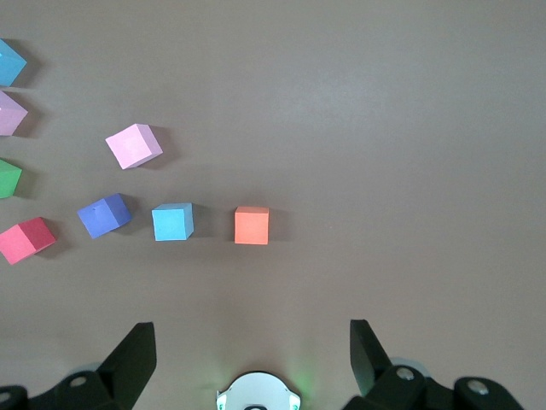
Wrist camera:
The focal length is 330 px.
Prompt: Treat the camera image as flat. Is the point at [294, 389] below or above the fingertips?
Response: In the camera image, the point at [294, 389] is below the fingertips.

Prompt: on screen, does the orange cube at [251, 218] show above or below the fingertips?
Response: In the picture, the orange cube at [251, 218] is above the fingertips.

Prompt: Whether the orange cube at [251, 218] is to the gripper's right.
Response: no

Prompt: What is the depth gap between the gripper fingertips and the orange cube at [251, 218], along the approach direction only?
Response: Ignoring sideways offset, the orange cube at [251, 218] is ahead of the fingertips along the gripper's pointing direction by 44.8 cm.

